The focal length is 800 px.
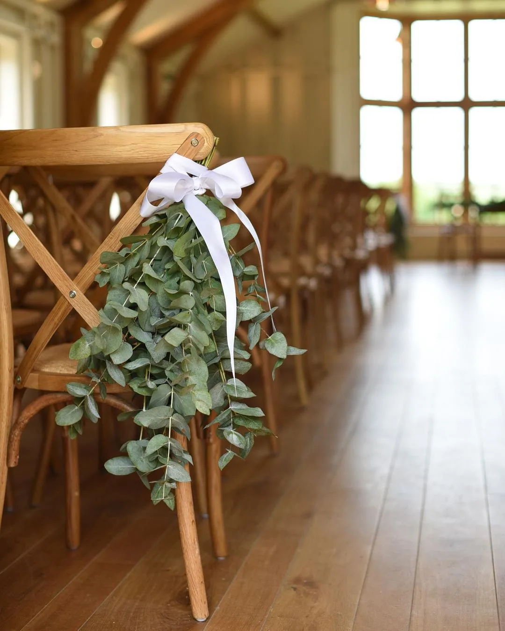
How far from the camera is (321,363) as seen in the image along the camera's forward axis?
3.99m

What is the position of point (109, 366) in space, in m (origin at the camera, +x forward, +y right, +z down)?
(1.42, -0.25, 0.09)

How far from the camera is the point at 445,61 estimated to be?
12.8m

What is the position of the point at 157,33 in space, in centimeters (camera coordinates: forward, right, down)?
(985, -117, -347)

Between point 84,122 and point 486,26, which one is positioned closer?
point 84,122

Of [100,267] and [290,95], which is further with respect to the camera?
[290,95]

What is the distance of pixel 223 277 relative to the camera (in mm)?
1388

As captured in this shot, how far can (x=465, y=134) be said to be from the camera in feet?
42.0

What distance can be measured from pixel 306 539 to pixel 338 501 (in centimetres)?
27

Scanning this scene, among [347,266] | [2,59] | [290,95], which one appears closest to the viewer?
[347,266]

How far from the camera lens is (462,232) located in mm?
12328

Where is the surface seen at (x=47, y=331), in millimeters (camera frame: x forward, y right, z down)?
(1557, -398, 31)

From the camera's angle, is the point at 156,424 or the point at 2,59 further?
the point at 2,59

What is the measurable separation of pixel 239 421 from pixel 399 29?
40.7 feet

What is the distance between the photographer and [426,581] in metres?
1.65

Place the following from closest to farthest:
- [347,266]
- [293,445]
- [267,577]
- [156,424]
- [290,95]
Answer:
[156,424], [267,577], [293,445], [347,266], [290,95]

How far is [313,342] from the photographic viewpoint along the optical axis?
15.8 feet

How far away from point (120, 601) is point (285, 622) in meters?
0.33

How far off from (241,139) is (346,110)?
1.68 m

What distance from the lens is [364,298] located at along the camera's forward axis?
7156 mm

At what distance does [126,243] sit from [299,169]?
1.79 metres

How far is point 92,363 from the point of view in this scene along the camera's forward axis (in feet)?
4.82

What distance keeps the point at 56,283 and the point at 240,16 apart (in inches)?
406
